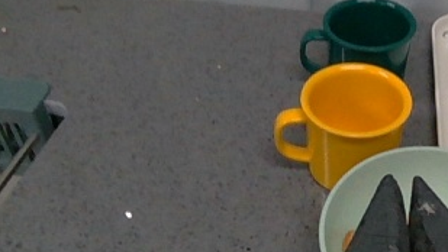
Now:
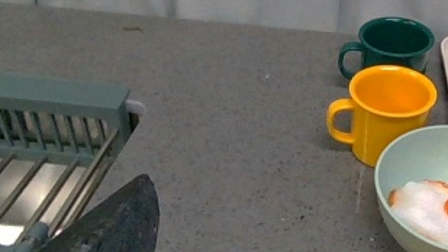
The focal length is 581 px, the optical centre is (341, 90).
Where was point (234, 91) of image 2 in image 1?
[177, 88]
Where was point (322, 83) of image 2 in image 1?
[283, 76]
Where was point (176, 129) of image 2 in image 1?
[99, 138]
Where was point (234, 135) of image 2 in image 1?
[168, 146]
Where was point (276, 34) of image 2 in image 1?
[238, 13]
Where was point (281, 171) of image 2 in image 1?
[219, 197]
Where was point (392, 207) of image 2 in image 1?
out of view
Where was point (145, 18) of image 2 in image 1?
out of view
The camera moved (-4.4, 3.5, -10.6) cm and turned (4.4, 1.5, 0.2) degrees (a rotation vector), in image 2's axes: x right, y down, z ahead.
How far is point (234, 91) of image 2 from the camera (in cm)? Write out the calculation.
Same point in image 1: (177, 88)
Lens distortion: small
Corrected for the turn = (177, 88) rotated by (-4.4, -1.5, -0.2) degrees = (160, 133)
Disparity in x = 160 - 234 = -74 px
Pixels from centre = 160 - 341 = -181 px
Depth = (focal length × move right - pixels from centre × move ahead) / disparity = (581 × (-4.4) - (-181) × (-10.6)) / (-74) = (-2556.4 - 1918.6) / (-74) = -4475 / (-74) = 60.5 cm
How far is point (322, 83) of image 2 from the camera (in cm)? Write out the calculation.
Same point in image 1: (283, 76)
Lens distortion: small
Corrected for the turn = (283, 76) rotated by (-4.4, -1.5, -0.2) degrees = (268, 121)
Disparity in x = 268 - 322 = -54 px
Pixels from centre = 268 - 341 = -73 px
Depth = (focal length × move right - pixels from centre × move ahead) / disparity = (581 × (-4.4) - (-73) × (-10.6)) / (-54) = (-2556.4 - 773.8) / (-54) = -3330.2 / (-54) = 61.7 cm
